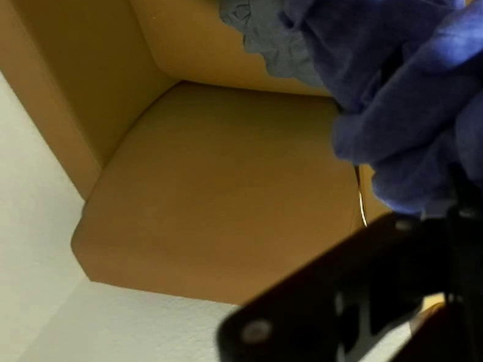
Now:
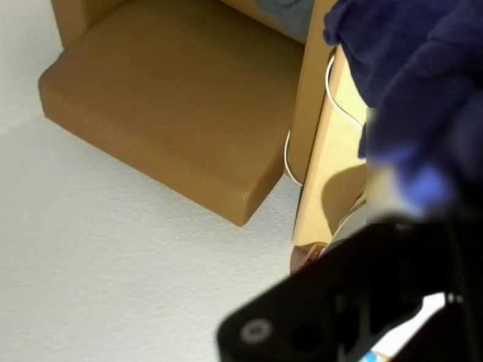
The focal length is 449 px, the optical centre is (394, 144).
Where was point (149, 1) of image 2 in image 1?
[156, 116]
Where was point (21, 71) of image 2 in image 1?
[49, 242]
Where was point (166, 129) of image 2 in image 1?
[226, 244]
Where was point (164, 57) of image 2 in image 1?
[193, 167]
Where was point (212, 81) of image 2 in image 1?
[254, 173]
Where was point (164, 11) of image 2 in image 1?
[175, 119]
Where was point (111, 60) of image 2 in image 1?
[140, 193]
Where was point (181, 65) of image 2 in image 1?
[214, 168]
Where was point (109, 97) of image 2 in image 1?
[152, 233]
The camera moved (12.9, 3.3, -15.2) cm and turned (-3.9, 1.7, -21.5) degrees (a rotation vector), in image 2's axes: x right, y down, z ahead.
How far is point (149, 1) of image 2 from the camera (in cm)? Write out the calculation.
Match in image 1: (156, 116)
Lens distortion: small
With the camera's turn undone = (156, 116) rotated by (3.9, -1.7, 21.5) degrees = (169, -5)
Disparity in x = 169 - 149 = 20 px
Pixels from centre = 169 - 394 = -225 px
Depth = (focal length * move right - pixels from centre * move ahead) / disparity = (449 * 12.9 - (-225) * (-15.2)) / 20 = (5792.1 - 3420) / 20 = 2372.1 / 20 = 118.6 cm
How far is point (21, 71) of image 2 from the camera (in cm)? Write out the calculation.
Match in image 1: (49, 242)
Lens distortion: small
With the camera's turn undone = (49, 242) rotated by (3.9, -1.7, 21.5) degrees = (22, 75)
Disparity in y = 75 - 71 = 4 px, too small to triangulate
Depth ≈ 107.2 cm
